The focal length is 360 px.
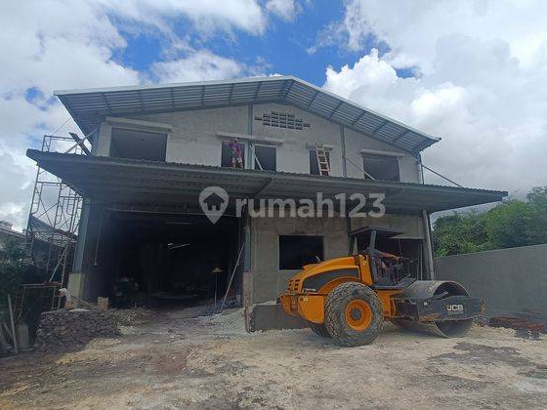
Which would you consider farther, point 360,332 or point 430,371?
point 360,332

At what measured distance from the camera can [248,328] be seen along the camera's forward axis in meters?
10.0

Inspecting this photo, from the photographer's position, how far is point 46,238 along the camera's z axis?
15.1m

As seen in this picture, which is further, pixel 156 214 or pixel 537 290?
pixel 156 214

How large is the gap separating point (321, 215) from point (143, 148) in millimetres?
8016

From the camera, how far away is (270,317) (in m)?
10.2

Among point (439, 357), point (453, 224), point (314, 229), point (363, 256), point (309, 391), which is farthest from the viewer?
point (453, 224)

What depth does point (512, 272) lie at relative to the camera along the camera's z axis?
1102cm

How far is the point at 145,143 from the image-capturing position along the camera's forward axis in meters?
14.9

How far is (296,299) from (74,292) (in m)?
7.62

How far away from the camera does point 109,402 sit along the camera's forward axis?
15.8 ft

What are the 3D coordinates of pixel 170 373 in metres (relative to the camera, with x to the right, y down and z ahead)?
(-1.71, 2.80, 6.15)

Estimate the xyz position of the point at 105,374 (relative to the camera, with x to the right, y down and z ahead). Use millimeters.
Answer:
(-2848, 2890, 6364)

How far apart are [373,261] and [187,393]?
4.77 metres

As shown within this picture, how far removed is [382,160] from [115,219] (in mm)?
11857

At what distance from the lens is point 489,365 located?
564cm

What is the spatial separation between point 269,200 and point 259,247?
5.62ft

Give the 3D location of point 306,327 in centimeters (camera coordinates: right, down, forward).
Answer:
(96, 355, 1050)

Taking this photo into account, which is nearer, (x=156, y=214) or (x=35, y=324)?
(x=35, y=324)

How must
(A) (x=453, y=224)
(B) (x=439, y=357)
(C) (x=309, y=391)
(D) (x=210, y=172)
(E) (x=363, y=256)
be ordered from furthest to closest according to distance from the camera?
(A) (x=453, y=224)
(D) (x=210, y=172)
(E) (x=363, y=256)
(B) (x=439, y=357)
(C) (x=309, y=391)

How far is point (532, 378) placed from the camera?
4969 mm

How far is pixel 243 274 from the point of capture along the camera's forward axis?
1279cm

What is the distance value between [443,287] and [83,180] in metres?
9.95
